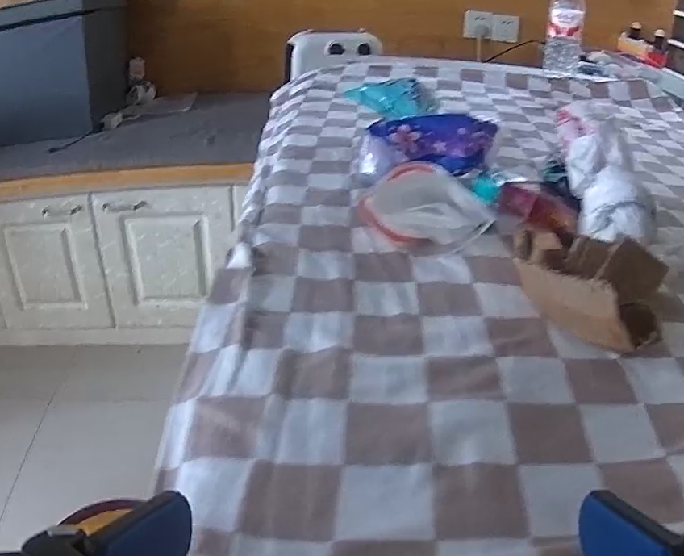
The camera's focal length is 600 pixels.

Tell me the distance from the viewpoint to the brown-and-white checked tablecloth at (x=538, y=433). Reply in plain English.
From the lens, the brown-and-white checked tablecloth at (x=538, y=433) is about 258 millimeters away.
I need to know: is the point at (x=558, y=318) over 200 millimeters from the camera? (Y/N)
Y
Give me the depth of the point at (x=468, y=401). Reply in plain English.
In this image, the depth of the point at (x=468, y=401) is roughly 276 millimeters.
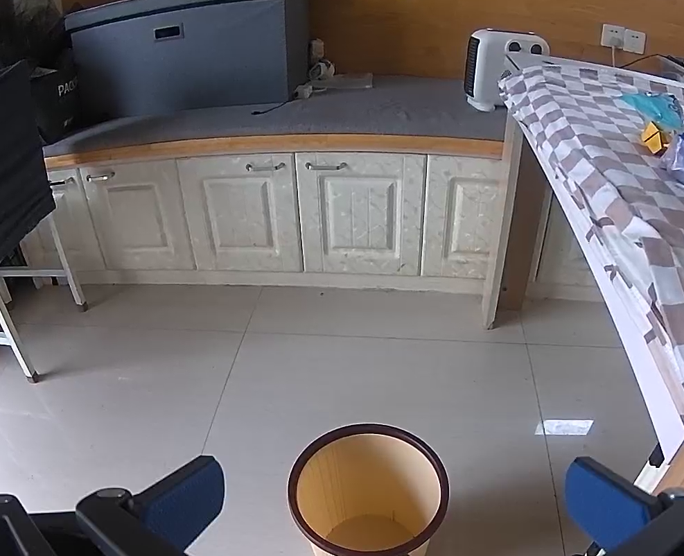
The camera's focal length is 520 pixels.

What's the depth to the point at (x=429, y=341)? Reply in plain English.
The distance between the lens and the point at (x=429, y=341) is 1365 millimeters.
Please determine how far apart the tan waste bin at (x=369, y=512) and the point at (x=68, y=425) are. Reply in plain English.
The estimated distance from the point at (x=68, y=425) to the tan waste bin at (x=369, y=512) is 809 millimeters.
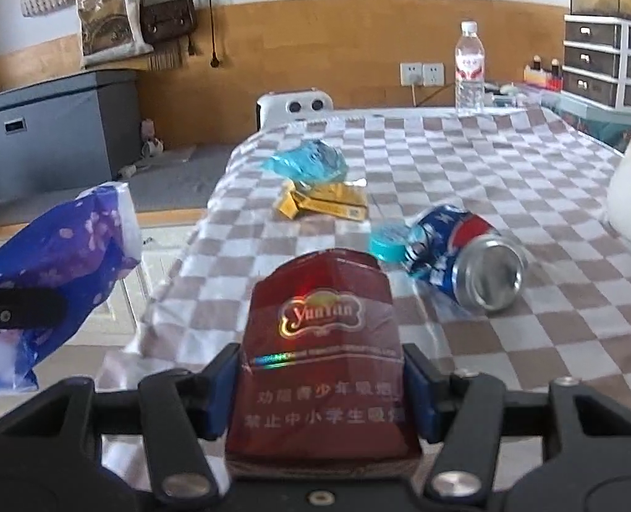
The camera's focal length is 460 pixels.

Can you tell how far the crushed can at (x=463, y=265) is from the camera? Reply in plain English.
The camera sees the crushed can at (x=463, y=265) at a depth of 314 millimeters.
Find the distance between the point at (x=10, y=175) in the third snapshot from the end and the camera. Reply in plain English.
The distance from the camera to the point at (x=10, y=175) in the third snapshot from the end is 1271 millimeters.
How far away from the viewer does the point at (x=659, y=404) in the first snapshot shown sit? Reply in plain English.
As far as I can tell, the point at (x=659, y=404) in the first snapshot shown is 274 millimeters from the camera.
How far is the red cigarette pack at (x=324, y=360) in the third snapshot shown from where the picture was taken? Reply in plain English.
Measured from the camera, the red cigarette pack at (x=324, y=360) in the third snapshot shown is 119 millimeters away.
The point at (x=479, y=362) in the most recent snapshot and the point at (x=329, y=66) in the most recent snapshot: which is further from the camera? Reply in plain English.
Seen from the camera, of the point at (x=479, y=362) in the most recent snapshot and the point at (x=329, y=66) in the most recent snapshot the further one is the point at (x=329, y=66) in the most recent snapshot.
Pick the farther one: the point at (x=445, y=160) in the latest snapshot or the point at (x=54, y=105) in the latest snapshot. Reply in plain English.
Between the point at (x=445, y=160) in the latest snapshot and the point at (x=54, y=105) in the latest snapshot, the more distant from the lens is the point at (x=54, y=105) in the latest snapshot.
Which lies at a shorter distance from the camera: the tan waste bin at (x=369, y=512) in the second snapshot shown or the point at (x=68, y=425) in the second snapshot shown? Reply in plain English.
Of the two, the tan waste bin at (x=369, y=512) in the second snapshot shown and the point at (x=68, y=425) in the second snapshot shown, the one nearest the camera is the tan waste bin at (x=369, y=512) in the second snapshot shown.
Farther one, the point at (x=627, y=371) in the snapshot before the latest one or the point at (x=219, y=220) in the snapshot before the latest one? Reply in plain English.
Between the point at (x=627, y=371) in the snapshot before the latest one and the point at (x=219, y=220) in the snapshot before the latest one, the more distant from the lens is the point at (x=219, y=220) in the snapshot before the latest one.
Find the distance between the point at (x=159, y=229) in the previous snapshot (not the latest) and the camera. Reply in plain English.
In camera coordinates, the point at (x=159, y=229) in the previous snapshot (not the latest) has a depth of 1522 millimeters.
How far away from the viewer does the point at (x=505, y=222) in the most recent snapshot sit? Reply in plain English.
As far as I can tell, the point at (x=505, y=222) in the most recent snapshot is 471 millimeters from the camera.
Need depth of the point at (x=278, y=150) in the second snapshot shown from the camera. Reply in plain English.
The z-distance from the camera to the point at (x=278, y=150) in the second snapshot shown is 1312 millimeters.
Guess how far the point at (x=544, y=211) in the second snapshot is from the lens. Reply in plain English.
The image puts the point at (x=544, y=211) in the second snapshot at a depth of 1303 millimeters.
